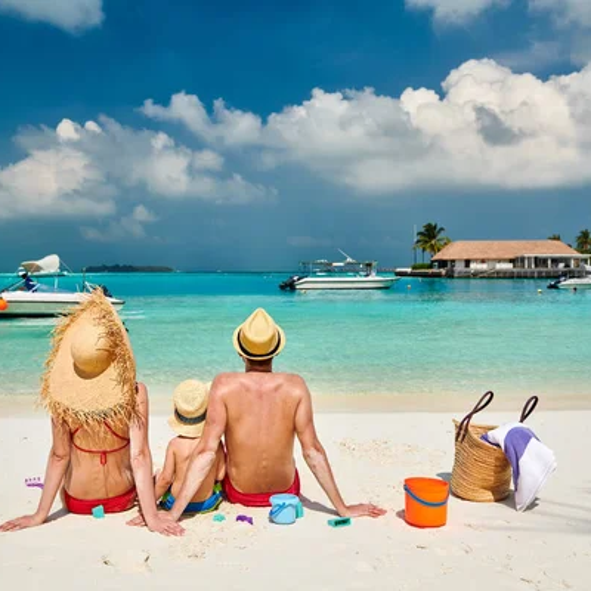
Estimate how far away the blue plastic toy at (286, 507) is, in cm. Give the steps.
Endpoints: (268, 512), (303, 511)
Real span: about 21.6 cm
Span in pixels = sqrt((303 - 268)^2 + (512 - 511)^2) = 35 px
Focal length: about 600 px
Depth = focal length * real span / span in pixels = 600 * 21.6 / 35 = 370.3 cm
